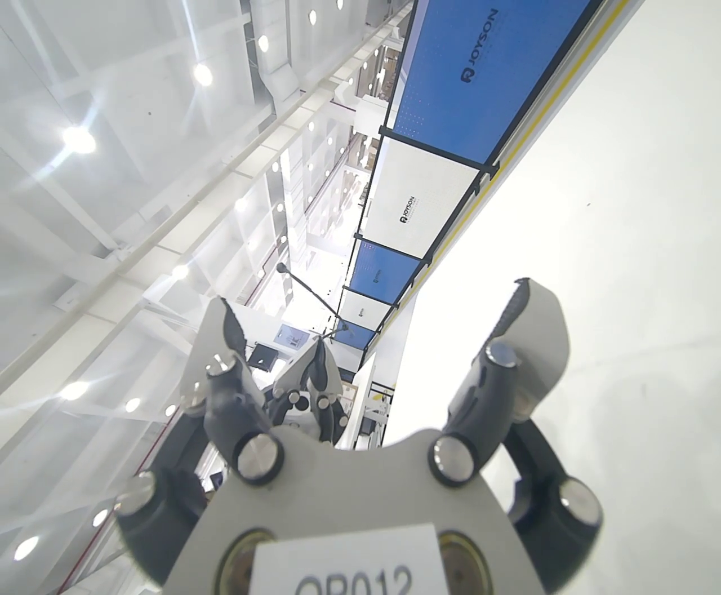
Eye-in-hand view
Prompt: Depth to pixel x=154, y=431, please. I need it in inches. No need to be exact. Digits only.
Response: 176

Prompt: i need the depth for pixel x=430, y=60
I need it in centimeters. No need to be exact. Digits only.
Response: 182

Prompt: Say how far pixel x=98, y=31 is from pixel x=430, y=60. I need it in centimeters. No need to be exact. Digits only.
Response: 357

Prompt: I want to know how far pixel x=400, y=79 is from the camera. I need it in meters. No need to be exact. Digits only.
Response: 1.97

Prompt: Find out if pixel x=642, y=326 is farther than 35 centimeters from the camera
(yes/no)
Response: No

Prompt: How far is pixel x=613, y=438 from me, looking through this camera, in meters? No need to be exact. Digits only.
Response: 0.16

